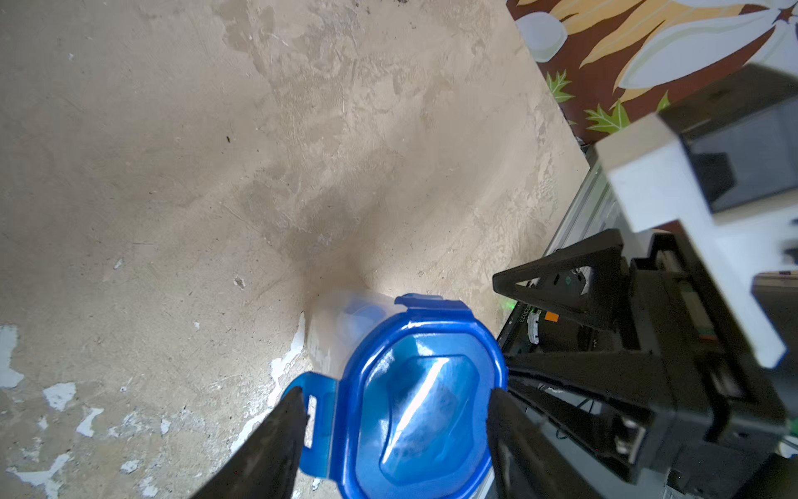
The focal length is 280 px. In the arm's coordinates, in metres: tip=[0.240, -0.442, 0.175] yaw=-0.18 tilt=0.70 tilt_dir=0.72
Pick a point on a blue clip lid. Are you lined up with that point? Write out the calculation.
Blue clip lid: pixel (414, 402)
Spot straight below the gripper: (378, 388)
Error right in the picture ~ 0.016 m
Error up in the picture ~ -0.008 m
Picture right, in the arm's axes = (cos(yaw), sin(yaw)) = (cos(-0.18), sin(-0.18)) = (0.984, -0.179)
Picture up, in the arm's axes = (-sin(yaw), cos(yaw)) = (0.179, 0.984)
Move = error right * picture right + error up * picture up = 0.016 * (0.984, -0.179) + (-0.008) * (0.179, 0.984) = (0.014, -0.011) m
Goal = tip + move = (0.240, -0.442) + (0.014, -0.011) = (0.254, -0.453) m
Distance to move = sqrt(0.014**2 + (-0.011)**2) = 0.018 m
Lined up (within 0.02 m)? 0.018 < 0.02, so yes
